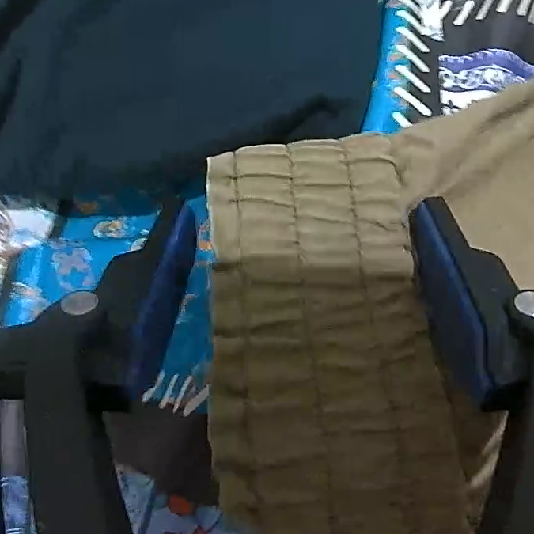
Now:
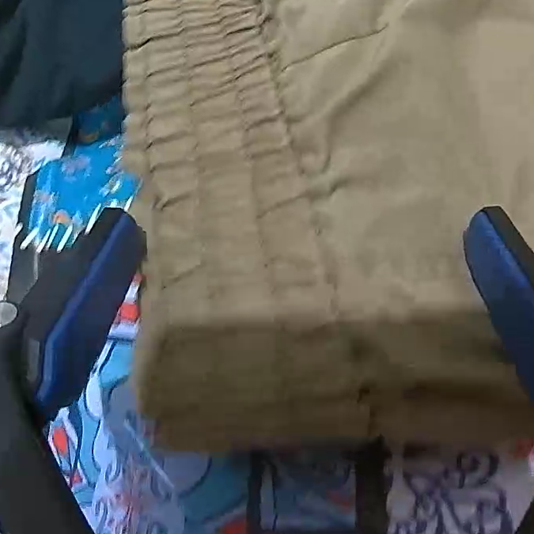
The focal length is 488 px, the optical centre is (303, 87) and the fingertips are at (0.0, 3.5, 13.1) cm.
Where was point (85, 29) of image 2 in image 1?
[108, 82]
